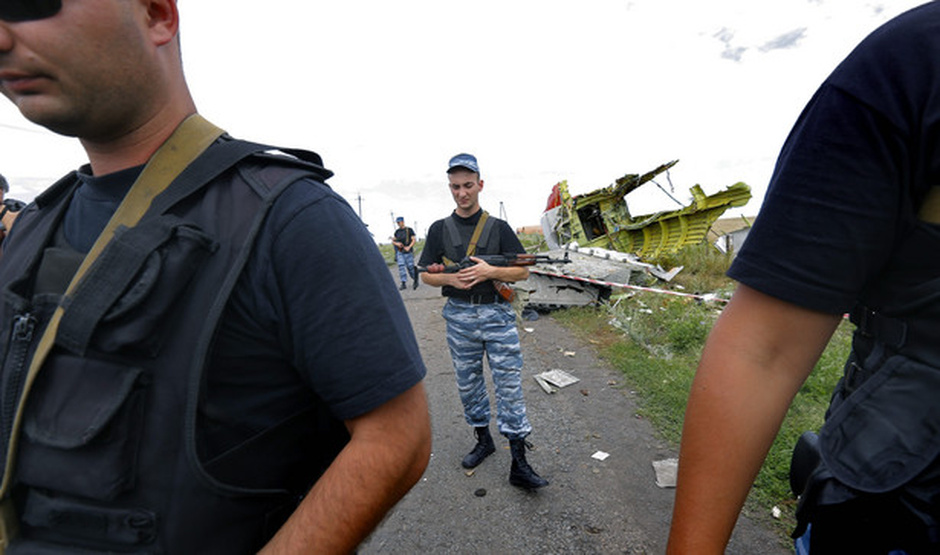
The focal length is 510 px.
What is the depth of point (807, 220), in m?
0.889
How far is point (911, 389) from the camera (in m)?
0.904
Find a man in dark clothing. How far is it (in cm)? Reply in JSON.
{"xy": [482, 320], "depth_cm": 263.8}
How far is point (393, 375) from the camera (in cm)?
99.9
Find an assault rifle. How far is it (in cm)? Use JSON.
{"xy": [497, 262], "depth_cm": 270.9}
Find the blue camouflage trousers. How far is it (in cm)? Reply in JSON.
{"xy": [499, 357], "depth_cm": 262.9}
